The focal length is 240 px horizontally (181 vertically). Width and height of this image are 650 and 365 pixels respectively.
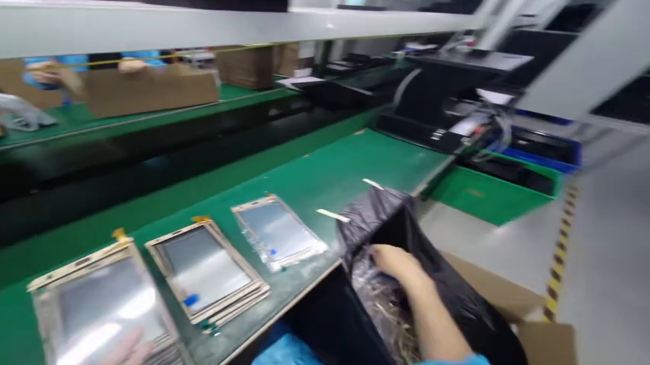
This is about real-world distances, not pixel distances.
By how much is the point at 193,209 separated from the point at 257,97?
1.07m

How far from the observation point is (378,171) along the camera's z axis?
88.7 centimetres

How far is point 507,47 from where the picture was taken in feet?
5.15

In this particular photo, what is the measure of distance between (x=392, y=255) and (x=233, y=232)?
0.31 m

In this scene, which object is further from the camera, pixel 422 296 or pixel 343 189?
pixel 343 189

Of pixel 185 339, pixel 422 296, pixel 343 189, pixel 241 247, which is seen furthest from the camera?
pixel 343 189

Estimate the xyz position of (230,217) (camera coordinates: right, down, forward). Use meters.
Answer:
(-0.214, 0.108, 0.521)

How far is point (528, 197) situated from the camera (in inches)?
75.65

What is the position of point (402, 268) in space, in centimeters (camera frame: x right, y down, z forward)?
(12.2, 19.1, 45.4)

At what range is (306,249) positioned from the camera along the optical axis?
0.50 meters

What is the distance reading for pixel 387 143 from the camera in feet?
3.31

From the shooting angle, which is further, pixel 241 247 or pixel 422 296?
pixel 241 247

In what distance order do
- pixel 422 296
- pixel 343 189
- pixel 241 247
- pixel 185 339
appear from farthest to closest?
pixel 343 189, pixel 241 247, pixel 422 296, pixel 185 339

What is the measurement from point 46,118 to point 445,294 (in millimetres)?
1514

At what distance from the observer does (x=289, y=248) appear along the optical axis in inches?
19.36

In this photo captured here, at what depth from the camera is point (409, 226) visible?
73.2cm

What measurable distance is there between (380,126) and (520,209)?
4.685 ft

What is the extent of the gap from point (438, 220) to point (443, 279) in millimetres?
1037

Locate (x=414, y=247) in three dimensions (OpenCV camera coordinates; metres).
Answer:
(0.236, 0.241, 0.765)

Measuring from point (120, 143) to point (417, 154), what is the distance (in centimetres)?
114.8

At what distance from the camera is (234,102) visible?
1171mm

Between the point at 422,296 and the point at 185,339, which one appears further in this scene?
the point at 422,296

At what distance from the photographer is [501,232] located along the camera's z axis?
192.1cm
